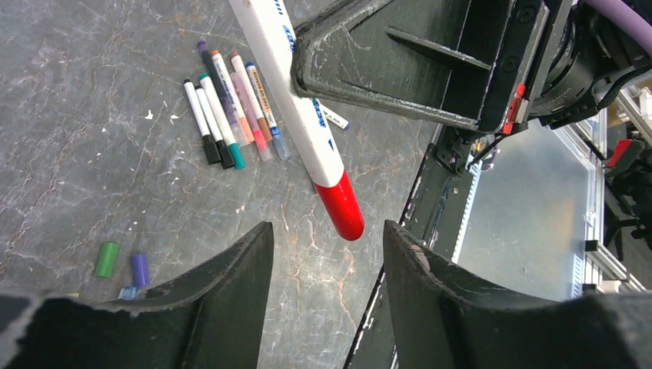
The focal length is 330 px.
Point (28, 161) is at a depth of 30.0 cm.
The distance from point (124, 83) to point (37, 60) is 7.3 cm.
In camera coordinates, point (124, 83) has a depth of 35.6 cm.
The distance from the camera to point (37, 60) is 32.1 cm.
